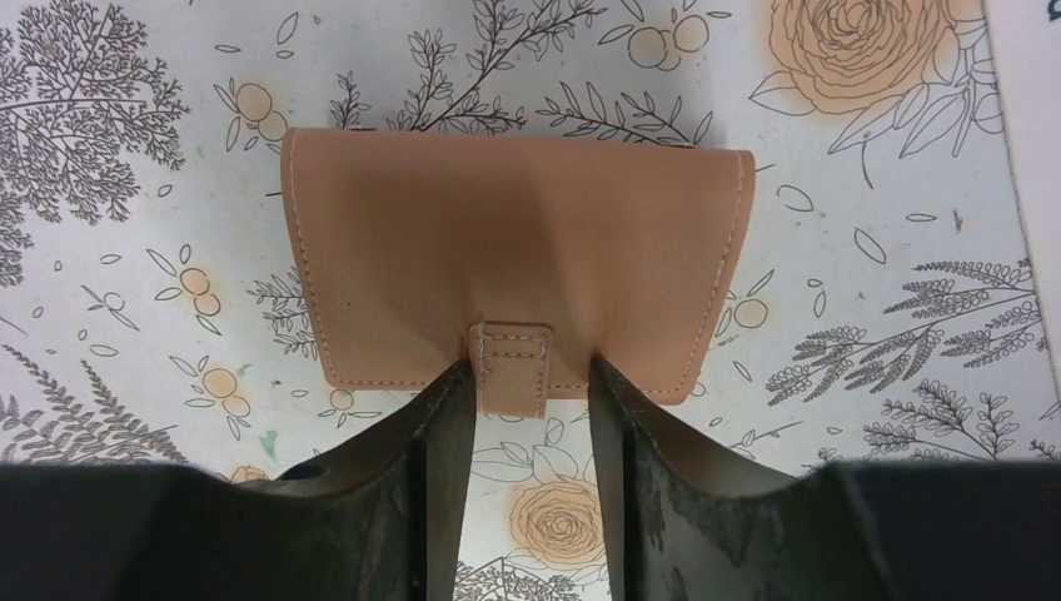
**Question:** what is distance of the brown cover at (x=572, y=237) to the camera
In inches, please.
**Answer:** Approximately 5.0 inches.

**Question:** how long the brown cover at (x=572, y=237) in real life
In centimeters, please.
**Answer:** 10.7 centimeters, roughly.

